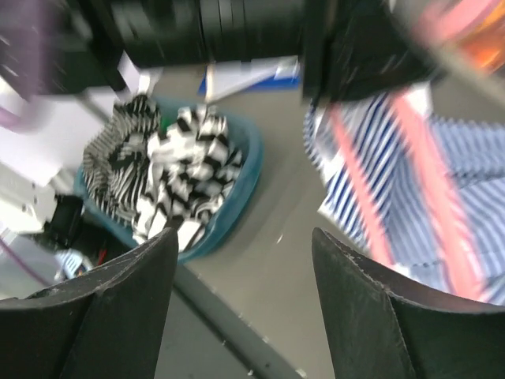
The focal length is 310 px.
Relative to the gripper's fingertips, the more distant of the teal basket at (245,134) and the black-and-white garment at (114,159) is the black-and-white garment.
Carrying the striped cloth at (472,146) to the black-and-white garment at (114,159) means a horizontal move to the left in the frame.
